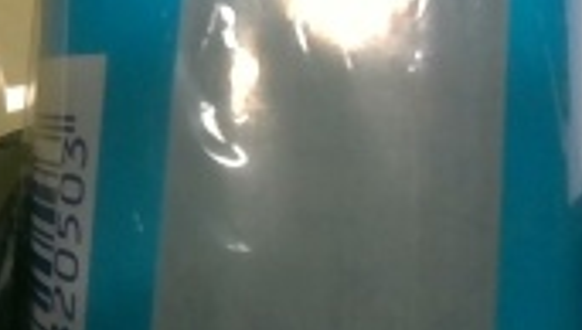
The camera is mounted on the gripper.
Taking depth into account, the spot at (369, 178) and the spot at (97, 103) are 2.6 centimetres apart.
Judging by eye, the spot at (369, 178) is 6.7 centimetres from the camera.
The spot at (273, 236) sits 6.6 centimetres from the camera.
The segment joining the spot at (246, 147) and the spot at (107, 307) has a length of 2.0 centimetres.
Seen from the camera, the spot at (246, 1) lies at a depth of 6.6 centimetres.
